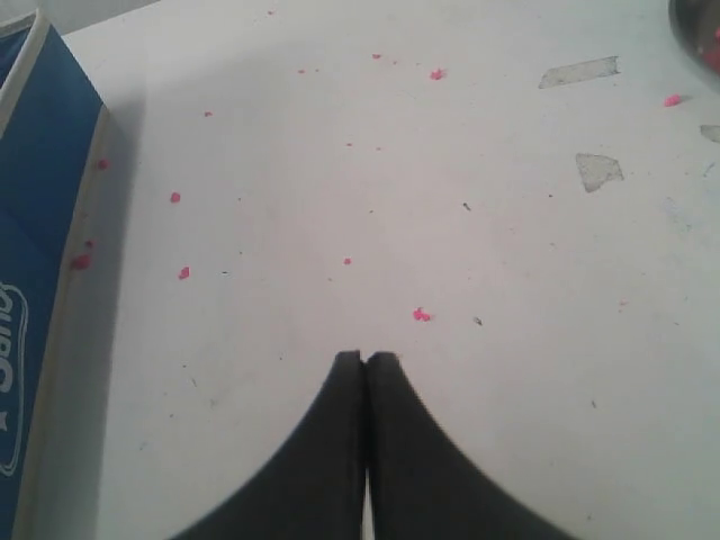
Operator: Give the pixel coordinates of a blue box.
Robot: (33, 271)
Operator: Depth estimate for the spot at (615, 135), please. In millimeters, please.
Robot: 305
Operator: How much distance separates the camera from the spot at (323, 330)? In millimeters, please.
Robot: 263
